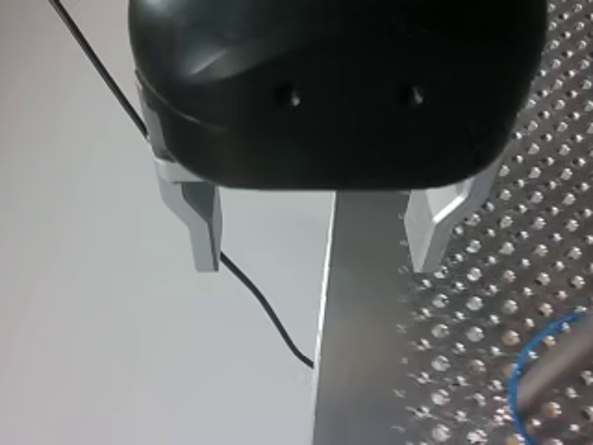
Prompt: Straight-line distance, the surface at x=403, y=345 to the surface at x=97, y=230? Round it.
Response: about 99 cm

Prompt: Tell me how far into the scene the surface at x=403, y=345 sits, measured from the camera. Round it.
Response: about 35 cm

Prompt: Compute the depth of the surface at x=113, y=266 in camera coordinates. Round it.
Response: about 116 cm

Prompt: I'd like the distance from the camera to the surface at x=97, y=230. Round it.
Response: about 120 cm

Prompt: how much behind the surface at x=569, y=292 is the surface at x=17, y=160
Round it.
Response: about 98 cm

Prompt: Estimate the distance from the camera to the surface at x=102, y=277. Round it.
Response: about 115 cm

Prompt: How far is the surface at x=488, y=277 from where the picture was taken? Round it.
Response: about 36 cm

